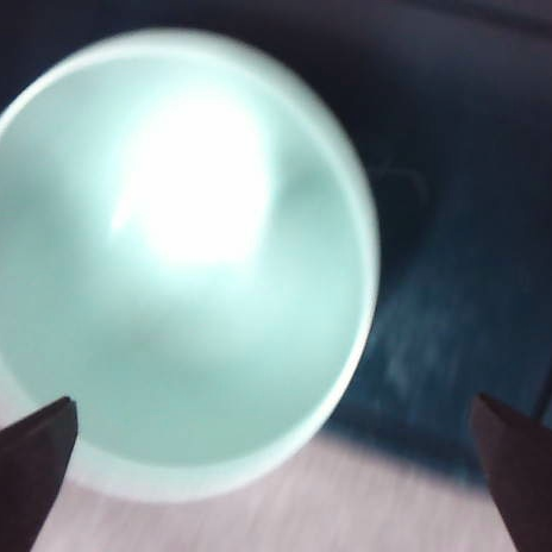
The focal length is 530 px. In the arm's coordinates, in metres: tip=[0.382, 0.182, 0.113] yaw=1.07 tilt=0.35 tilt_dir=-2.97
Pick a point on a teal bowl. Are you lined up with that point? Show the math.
Teal bowl: at (162, 243)
Going straight down, the gripper lands at: (301, 374)
Error right in the image ≈ -0.059 m
Error up in the image ≈ 0.036 m
Image right, in the arm's axes = (cos(yaw), sin(yaw)) = (cos(1.07), sin(1.07)) = (0.480, 0.877)
Image up, in the arm's axes = (-sin(yaw), cos(yaw)) = (-0.877, 0.480)
Move = error right * image right + error up * image up = -0.059 * (0.480, 0.877) + 0.036 * (-0.877, 0.480) = (-0.060, -0.034) m
Goal = tip + move = (0.382, 0.182) + (-0.060, -0.034) = (0.322, 0.148) m
Length of the move = sqrt((-0.060)^2 + (-0.034)^2) = 0.069 m
Lined up (within 0.02 m)? 0.069 >= 0.02, so no
